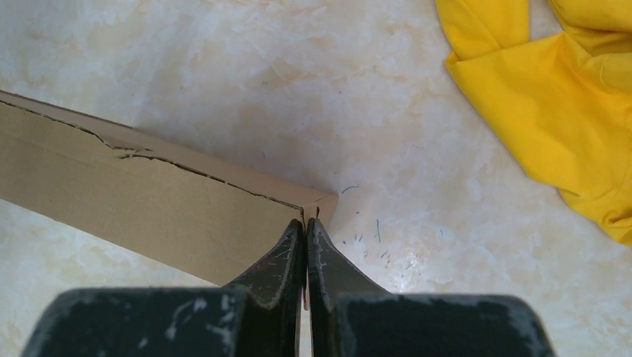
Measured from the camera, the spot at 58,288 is 39.2 cm away.
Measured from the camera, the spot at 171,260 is 18.1 cm away.
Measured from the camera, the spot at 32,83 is 40.9 cm away.
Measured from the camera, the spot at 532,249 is 33.8 cm away.
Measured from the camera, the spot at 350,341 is 3.1 cm away.
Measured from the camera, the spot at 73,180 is 18.9 cm away.
